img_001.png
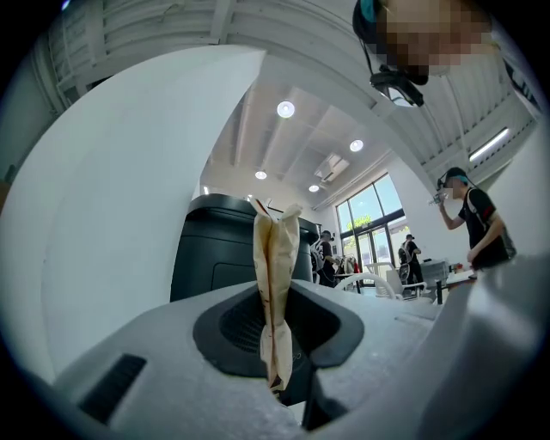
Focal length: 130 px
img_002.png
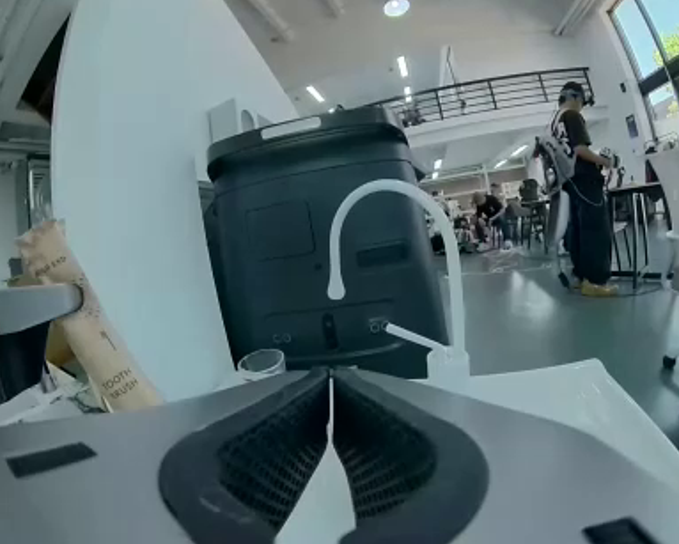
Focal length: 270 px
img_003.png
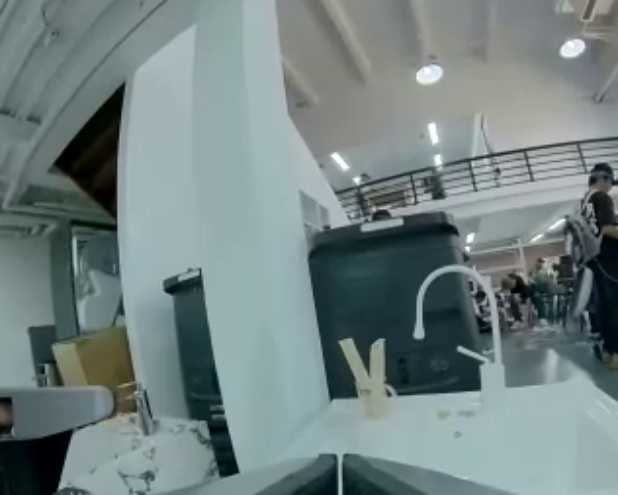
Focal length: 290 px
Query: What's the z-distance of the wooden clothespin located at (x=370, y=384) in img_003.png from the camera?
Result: About 0.66 m.
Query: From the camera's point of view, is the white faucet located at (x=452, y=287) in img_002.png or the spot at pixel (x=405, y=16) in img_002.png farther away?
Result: The spot at pixel (x=405, y=16) in img_002.png.
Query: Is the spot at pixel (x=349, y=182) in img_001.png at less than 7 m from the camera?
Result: Yes.
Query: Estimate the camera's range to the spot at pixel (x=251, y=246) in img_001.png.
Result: About 0.37 m.
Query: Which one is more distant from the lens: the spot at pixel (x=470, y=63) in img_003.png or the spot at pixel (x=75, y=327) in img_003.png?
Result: The spot at pixel (x=470, y=63) in img_003.png.
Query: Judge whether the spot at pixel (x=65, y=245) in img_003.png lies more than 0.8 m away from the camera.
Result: Yes.
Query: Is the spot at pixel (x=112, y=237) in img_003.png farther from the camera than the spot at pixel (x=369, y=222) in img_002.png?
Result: Yes.
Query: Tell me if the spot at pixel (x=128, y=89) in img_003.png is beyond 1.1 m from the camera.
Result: Yes.
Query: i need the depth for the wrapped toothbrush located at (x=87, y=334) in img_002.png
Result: About 0.18 m.
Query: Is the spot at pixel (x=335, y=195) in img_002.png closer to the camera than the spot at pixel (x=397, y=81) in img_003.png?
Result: Yes.
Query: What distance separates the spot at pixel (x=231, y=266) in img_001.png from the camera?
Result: About 0.32 m.
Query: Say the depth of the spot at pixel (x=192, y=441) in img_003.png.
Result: About 0.69 m.
